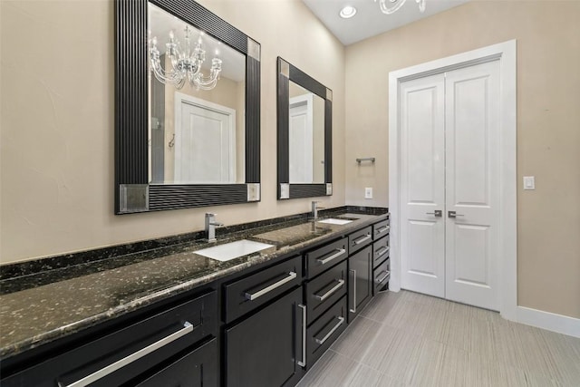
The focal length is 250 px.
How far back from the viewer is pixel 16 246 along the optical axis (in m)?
0.92

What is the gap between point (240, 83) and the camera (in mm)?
1807

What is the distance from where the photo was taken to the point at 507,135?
230 centimetres

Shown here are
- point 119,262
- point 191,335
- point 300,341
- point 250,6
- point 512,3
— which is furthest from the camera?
point 512,3

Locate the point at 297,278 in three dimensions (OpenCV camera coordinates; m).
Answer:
(0.04, 0.48, 1.42)

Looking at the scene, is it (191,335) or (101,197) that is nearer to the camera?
(191,335)

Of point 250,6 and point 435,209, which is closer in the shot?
point 250,6

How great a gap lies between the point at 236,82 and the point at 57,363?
168 cm

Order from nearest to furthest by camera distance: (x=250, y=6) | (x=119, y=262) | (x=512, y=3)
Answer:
1. (x=119, y=262)
2. (x=250, y=6)
3. (x=512, y=3)

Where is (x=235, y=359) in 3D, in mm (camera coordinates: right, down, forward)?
(-226, 684, 1044)

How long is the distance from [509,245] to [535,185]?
0.56m

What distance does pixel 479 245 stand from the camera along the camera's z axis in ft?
8.30

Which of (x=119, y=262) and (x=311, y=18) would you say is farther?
(x=311, y=18)

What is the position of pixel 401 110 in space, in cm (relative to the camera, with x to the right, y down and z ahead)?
(130, -97, 295)

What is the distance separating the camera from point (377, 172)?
3.03 meters

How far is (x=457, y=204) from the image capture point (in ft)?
8.66

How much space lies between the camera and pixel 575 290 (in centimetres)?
206

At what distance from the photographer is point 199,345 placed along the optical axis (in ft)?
3.00

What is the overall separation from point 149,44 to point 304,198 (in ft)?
5.56

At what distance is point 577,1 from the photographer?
2016mm

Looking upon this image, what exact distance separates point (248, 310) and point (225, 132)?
1.14 meters

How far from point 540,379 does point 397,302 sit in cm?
116

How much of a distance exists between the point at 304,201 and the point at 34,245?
6.26 ft
